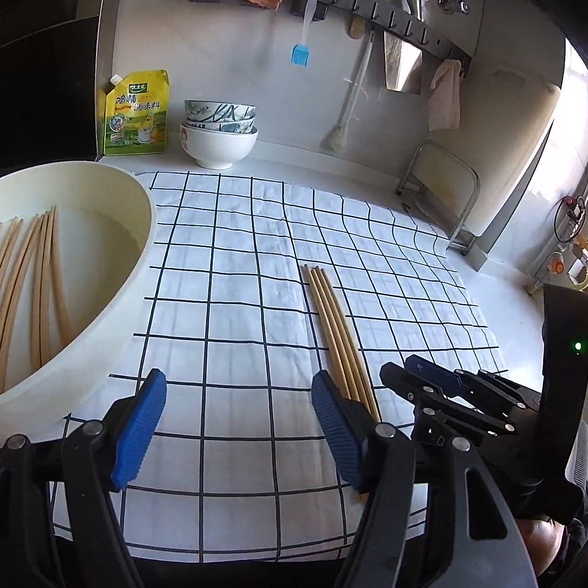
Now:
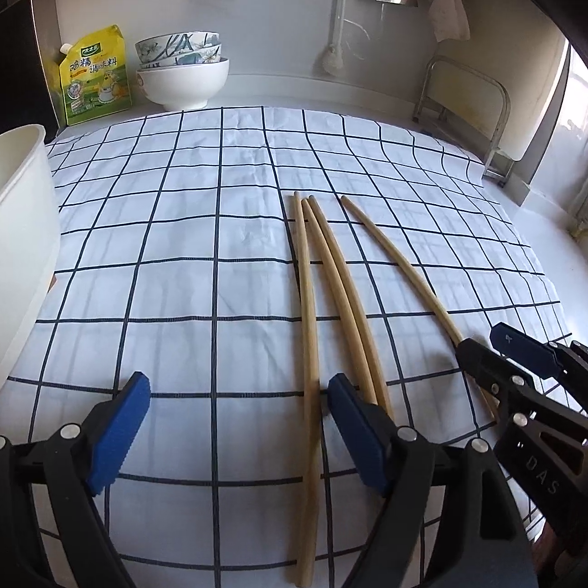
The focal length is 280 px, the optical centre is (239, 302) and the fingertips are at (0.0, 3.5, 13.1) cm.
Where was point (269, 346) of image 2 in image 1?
[299, 364]
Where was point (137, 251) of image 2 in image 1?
[205, 293]
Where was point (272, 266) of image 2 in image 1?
[296, 315]
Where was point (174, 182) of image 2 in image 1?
[221, 241]
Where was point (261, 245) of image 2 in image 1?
[288, 300]
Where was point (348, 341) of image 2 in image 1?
[333, 363]
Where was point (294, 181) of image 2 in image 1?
[306, 253]
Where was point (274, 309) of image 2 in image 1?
[300, 341]
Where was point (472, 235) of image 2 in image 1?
[428, 299]
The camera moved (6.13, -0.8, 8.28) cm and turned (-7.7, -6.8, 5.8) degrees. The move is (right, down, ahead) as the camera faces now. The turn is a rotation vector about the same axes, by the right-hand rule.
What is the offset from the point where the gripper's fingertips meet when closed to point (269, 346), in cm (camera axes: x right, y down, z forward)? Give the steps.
In image 1: (299, 364)
Lens distortion: small
Corrected for the turn = (299, 364) rotated by (7.7, 6.8, -5.8) degrees = (338, 319)
Disparity in x = 338 - 269 = 69 px
Pixels from centre = 338 - 239 = 99 px
Depth = (focal length · move right - pixels from centre · move ahead) / disparity = (280 · 6.13 - 99 · 8.28) / 69 = (1716.4 - 819.72) / 69 = 896.68 / 69 = 13.0 cm
Right of the camera = (x - centre x) · depth / focal length = (269 - 239) · 13.0 / 280 = 1.4 cm
Down from the camera = (y - centre y) · depth / focal length = (346 - 302) · 13.0 / 280 = 2.0 cm
Offset = (right, down, depth) - fingertips = (1.4, 2.0, 13.0) - (0.0, 3.5, 13.1) = (1.4, -1.5, -0.1) cm
Between the fingers? maybe
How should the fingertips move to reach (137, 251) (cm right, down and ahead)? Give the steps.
In image 1: (205, 293)
Lens distortion: small
Corrected for the turn = (205, 293) rotated by (7.7, 6.8, -5.8) degrees = (236, 257)
Disparity in x = 236 - 137 = 99 px
Pixels from centre = 236 - 239 = -3 px
Depth = (focal length · move right - pixels from centre · move ahead) / disparity = (280 · 6.13 - (-3) · 8.28) / 99 = (1716.4 - (-24.84)) / 99 = 1741.24 / 99 = 17.6 cm
Right of the camera ≈ -6.8 cm
Down from the camera ≈ -3.4 cm
Offset = (right, down, depth) - fingertips = (-6.8, -3.4, 17.6) - (0.0, 3.5, 13.1) = (-6.8, -6.9, 4.5) cm
Between the fingers? no
